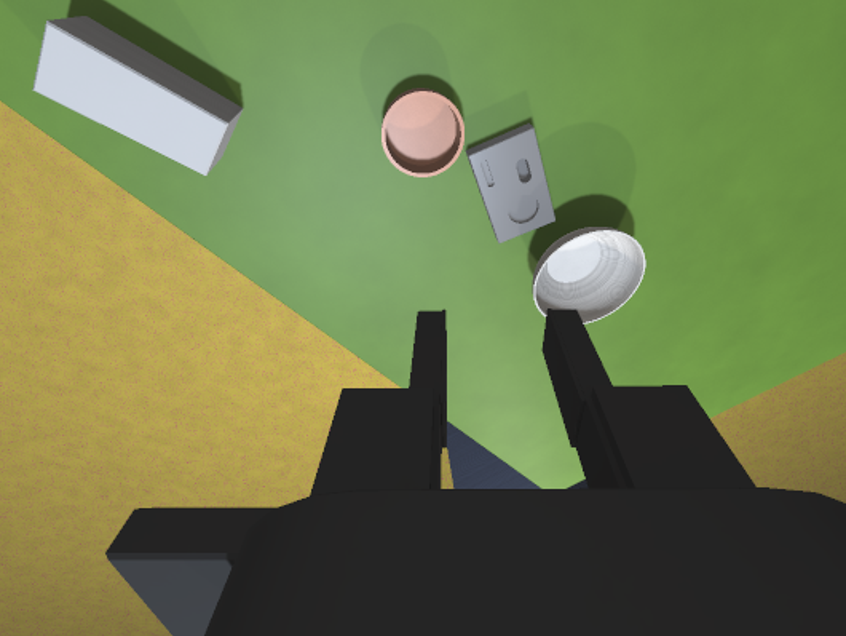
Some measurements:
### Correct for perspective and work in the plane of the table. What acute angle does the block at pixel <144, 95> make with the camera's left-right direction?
Approximately 34 deg

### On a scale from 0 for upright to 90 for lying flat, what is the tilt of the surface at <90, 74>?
Approximately 90 deg

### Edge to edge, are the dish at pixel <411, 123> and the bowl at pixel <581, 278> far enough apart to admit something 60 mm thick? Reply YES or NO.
YES

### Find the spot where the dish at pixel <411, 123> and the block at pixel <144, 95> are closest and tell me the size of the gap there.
Approximately 81 mm

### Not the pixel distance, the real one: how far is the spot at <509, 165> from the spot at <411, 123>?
Approximately 71 mm

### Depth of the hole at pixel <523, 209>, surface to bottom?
Approximately 4 mm

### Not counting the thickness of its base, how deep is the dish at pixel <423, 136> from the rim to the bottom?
Approximately 13 mm

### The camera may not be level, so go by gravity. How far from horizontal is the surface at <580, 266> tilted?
Approximately 0 deg

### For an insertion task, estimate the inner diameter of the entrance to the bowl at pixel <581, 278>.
Approximately 86 mm

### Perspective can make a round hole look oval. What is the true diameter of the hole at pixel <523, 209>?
Approximately 23 mm

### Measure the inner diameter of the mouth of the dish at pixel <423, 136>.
Approximately 47 mm

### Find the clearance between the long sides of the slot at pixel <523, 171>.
Approximately 9 mm

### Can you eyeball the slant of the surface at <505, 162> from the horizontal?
Approximately 0 deg

